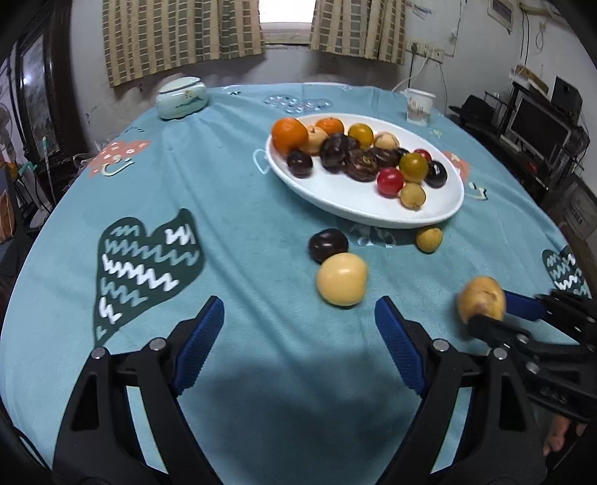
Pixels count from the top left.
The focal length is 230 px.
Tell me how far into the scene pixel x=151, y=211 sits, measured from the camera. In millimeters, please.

223 mm

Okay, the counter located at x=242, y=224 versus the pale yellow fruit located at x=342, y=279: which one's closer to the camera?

the pale yellow fruit

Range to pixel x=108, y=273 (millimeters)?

168 mm

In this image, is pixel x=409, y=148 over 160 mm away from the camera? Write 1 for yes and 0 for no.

1

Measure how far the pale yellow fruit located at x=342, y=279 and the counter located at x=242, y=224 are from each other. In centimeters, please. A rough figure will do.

11 cm

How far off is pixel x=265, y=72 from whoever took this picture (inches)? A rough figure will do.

36 in

